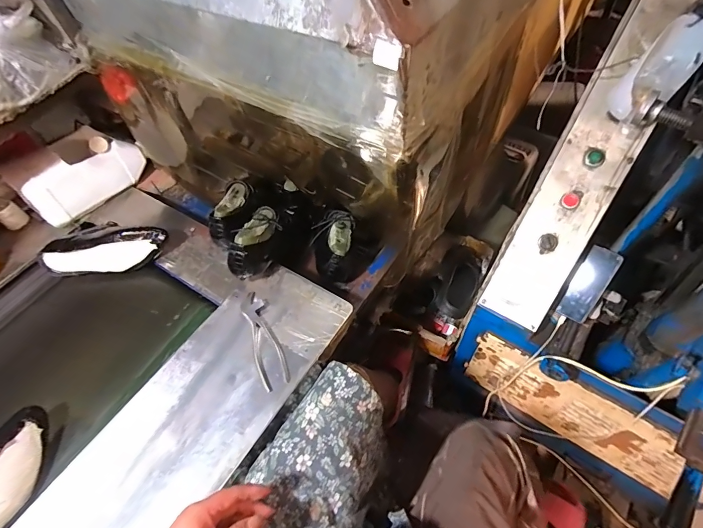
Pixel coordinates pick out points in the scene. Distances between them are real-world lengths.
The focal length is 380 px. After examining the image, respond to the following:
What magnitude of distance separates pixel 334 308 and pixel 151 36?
62.9 cm

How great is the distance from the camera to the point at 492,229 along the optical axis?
4.463 feet

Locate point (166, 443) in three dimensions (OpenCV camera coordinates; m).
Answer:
(-0.265, 0.258, 0.548)

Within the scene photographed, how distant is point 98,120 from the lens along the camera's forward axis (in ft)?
3.28

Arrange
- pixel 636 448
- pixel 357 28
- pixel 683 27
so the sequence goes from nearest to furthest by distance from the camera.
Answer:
1. pixel 357 28
2. pixel 683 27
3. pixel 636 448

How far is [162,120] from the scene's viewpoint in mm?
908

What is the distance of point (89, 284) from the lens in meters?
0.81

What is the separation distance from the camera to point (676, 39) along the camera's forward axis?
2.024 ft

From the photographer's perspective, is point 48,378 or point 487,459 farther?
point 48,378

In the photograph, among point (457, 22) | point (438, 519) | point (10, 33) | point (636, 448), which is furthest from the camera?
point (636, 448)

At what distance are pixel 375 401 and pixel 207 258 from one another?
18.20 inches

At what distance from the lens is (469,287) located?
3.536 feet

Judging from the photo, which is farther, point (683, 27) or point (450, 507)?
point (683, 27)

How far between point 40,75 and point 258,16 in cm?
51.3

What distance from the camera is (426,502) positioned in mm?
566

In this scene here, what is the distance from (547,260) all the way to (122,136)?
1.01 metres

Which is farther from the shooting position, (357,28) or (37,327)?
(37,327)

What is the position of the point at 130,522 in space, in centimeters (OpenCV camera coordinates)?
(-29.2, 34.2, 50.4)

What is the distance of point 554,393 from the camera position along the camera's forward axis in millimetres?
889

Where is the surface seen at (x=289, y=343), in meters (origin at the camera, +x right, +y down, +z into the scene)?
(-0.109, 0.140, 0.672)

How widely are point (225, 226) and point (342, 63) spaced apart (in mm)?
441

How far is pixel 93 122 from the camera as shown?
1.00 metres

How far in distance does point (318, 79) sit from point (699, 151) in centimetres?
57.0
